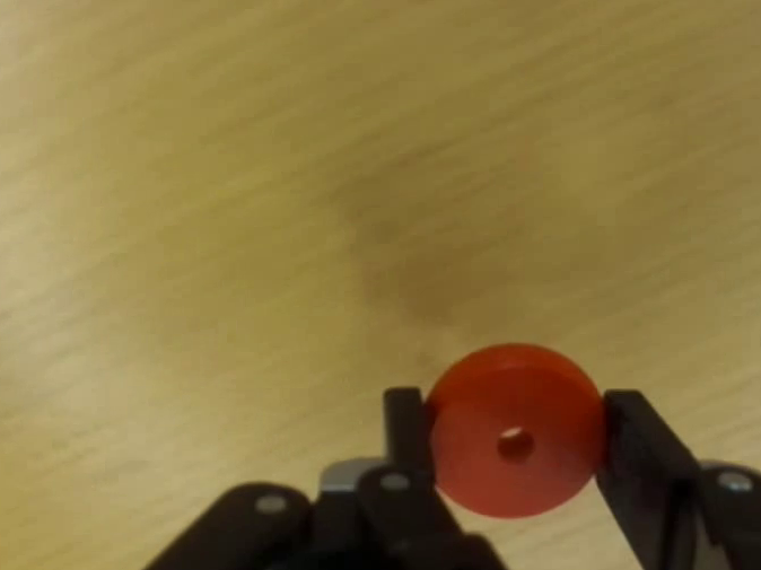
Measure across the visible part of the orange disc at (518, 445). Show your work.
True span: about 3.6 cm
Opposite edges: (510, 345), (524, 516)
Apparent span = sqrt((524 - 510)^2 + (516 - 345)^2) = 172 px
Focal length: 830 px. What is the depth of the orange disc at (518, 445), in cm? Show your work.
Distance = focal length * true span / apparent span = 830 * 3.6 / 172 = 17.4 cm
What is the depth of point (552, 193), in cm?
18.6
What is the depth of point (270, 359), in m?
0.196
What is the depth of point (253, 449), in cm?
20.5
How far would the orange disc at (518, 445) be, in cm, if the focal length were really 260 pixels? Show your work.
Distance = focal length * true span / apparent span = 260 * 3.6 / 172 = 5.4 cm
